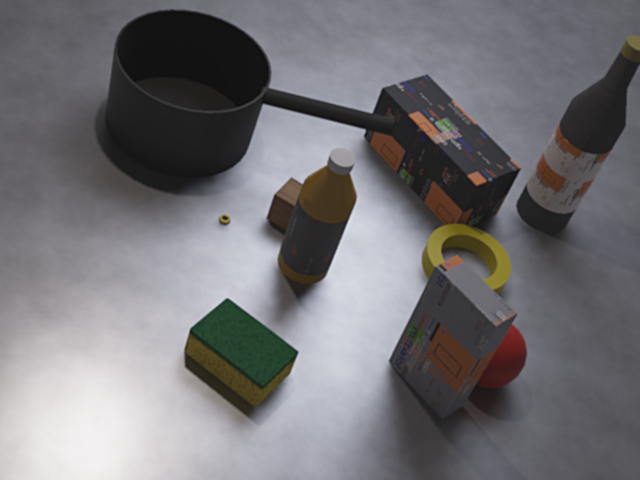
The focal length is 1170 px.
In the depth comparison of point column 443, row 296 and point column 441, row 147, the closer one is point column 443, row 296.
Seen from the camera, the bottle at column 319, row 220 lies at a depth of 4 ft.
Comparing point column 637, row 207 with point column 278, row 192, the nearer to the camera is point column 278, row 192.
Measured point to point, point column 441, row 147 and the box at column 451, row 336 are 1 ft apart.
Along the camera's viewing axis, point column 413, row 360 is 4 ft out.
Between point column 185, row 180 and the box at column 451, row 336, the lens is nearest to the box at column 451, row 336.
